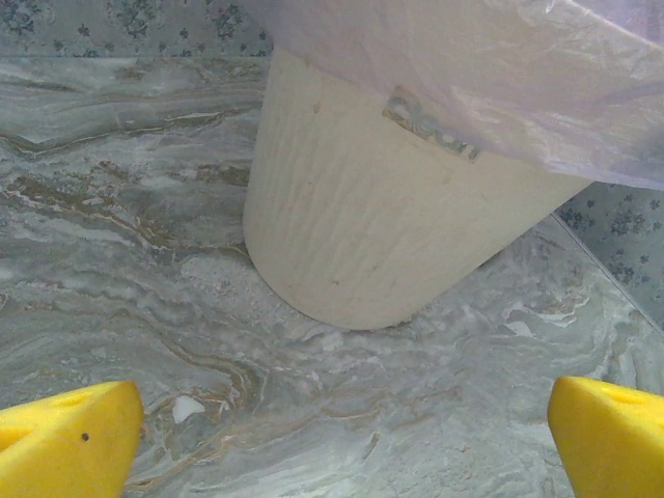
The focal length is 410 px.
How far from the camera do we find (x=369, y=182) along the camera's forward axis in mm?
230

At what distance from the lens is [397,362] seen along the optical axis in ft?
1.254

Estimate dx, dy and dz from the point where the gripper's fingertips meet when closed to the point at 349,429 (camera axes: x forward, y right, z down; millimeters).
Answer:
(238, 9, 111)

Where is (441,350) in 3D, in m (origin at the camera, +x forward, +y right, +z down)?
(0.408, 0.105, 0.101)

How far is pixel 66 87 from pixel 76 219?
176 mm

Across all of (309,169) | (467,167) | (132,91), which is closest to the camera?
(467,167)

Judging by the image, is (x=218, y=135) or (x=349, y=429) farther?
(x=218, y=135)

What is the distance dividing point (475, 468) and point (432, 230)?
0.235 m

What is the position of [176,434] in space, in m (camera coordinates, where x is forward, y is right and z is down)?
(0.285, -0.113, 0.130)

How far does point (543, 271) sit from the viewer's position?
54.1cm

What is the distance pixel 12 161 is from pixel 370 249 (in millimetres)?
330

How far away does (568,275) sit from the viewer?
555 mm

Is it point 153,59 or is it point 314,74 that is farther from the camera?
point 153,59

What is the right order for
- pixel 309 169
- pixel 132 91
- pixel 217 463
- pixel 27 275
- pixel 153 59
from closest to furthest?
pixel 309 169, pixel 217 463, pixel 27 275, pixel 132 91, pixel 153 59

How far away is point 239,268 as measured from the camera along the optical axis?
37.8 centimetres

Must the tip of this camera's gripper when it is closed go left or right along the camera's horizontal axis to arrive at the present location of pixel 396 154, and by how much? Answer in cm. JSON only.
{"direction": "right", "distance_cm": 2.9}

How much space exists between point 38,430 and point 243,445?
0.835 feet

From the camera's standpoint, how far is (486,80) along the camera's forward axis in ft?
0.525

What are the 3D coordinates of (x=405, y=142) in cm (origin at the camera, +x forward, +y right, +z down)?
(20.3, 3.4, -5.3)

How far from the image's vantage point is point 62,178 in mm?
364

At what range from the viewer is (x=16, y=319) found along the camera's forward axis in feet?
0.948

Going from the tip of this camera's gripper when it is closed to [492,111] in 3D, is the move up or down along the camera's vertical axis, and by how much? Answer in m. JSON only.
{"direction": "up", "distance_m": 0.093}

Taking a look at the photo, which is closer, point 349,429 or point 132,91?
point 349,429

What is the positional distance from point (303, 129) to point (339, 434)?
23.7 centimetres

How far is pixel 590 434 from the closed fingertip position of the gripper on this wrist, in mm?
50

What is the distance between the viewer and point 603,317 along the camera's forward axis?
0.531 m

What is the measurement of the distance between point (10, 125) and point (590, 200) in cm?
77.9
